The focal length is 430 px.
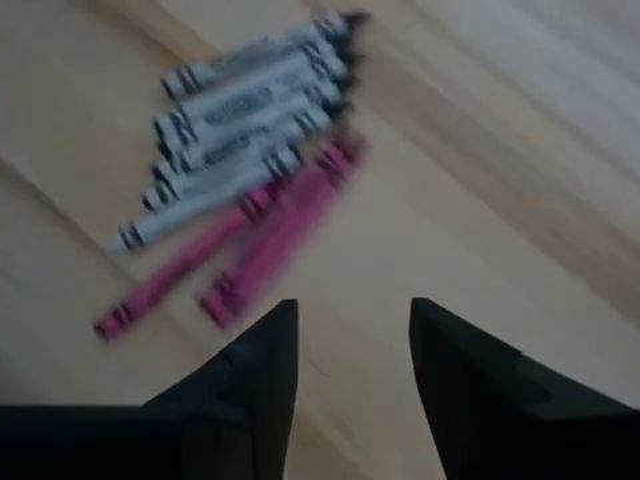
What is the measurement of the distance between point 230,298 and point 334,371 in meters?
0.047

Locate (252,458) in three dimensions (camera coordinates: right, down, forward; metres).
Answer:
(-0.009, 0.031, 0.060)

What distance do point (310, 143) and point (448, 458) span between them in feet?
0.406

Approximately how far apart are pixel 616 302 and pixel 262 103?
6.22 inches

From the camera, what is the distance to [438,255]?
169 millimetres

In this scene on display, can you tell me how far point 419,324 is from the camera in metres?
0.097

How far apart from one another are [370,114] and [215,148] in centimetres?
6.5

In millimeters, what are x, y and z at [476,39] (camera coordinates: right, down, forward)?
(68, -87, 188)

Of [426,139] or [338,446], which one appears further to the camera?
[426,139]

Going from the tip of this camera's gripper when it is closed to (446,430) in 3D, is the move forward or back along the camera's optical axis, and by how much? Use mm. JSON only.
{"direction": "back", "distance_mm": 26}

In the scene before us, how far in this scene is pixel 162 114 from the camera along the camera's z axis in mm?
176

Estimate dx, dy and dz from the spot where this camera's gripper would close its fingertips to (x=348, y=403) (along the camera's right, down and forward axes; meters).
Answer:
(0.001, 0.041, 0.049)

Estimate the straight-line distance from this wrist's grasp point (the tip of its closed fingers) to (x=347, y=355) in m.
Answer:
0.057

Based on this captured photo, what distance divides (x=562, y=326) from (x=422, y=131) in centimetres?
9.3

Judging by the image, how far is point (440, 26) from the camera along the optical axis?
189 millimetres

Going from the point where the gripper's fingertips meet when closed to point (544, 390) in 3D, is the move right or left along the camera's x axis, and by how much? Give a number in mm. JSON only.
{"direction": "right", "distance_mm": 23}

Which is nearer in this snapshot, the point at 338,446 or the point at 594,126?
the point at 338,446

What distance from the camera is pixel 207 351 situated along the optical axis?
0.160 m

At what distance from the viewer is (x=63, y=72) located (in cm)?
18.1

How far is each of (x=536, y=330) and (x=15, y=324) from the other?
0.648ft

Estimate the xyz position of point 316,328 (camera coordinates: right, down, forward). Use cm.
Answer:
(-0.1, 3.3, 16.3)

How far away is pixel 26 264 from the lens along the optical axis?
0.543 ft

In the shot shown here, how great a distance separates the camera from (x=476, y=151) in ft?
0.583

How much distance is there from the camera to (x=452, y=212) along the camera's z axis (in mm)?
172
